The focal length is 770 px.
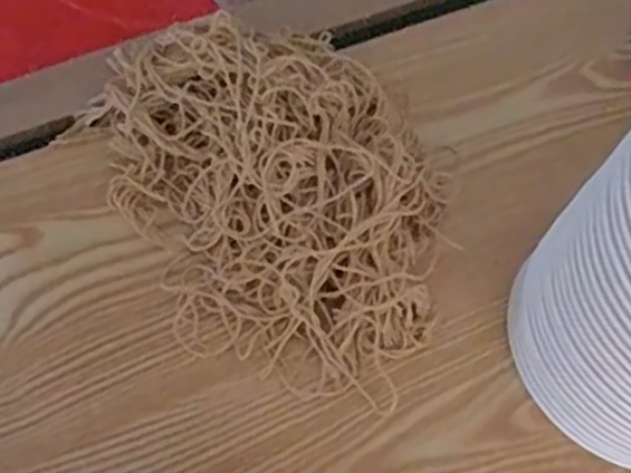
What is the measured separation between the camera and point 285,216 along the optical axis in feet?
1.508

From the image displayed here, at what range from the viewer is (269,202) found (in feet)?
1.503

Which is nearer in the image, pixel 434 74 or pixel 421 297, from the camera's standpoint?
pixel 421 297

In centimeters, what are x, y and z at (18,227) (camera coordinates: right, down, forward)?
(-18.9, -0.6, 48.2)

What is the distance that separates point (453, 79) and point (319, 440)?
281 millimetres

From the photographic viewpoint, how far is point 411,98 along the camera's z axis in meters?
0.545

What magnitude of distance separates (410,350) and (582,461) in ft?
0.378

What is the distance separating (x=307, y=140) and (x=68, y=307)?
177 mm

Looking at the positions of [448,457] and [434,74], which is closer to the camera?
[448,457]

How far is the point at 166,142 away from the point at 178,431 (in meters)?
0.179

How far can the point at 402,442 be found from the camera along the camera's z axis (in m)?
0.437

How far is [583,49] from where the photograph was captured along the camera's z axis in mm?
585

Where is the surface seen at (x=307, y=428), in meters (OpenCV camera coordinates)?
(-0.005, 0.111, 0.436)

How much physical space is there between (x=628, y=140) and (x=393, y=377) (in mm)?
184

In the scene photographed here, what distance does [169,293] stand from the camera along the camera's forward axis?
18.16 inches

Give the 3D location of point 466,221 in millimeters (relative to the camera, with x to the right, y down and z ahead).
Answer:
(99, -10, 506)

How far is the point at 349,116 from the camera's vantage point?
48.1cm

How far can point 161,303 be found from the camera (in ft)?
1.506

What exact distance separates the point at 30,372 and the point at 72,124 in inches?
6.74

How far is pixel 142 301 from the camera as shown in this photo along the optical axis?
0.460 m
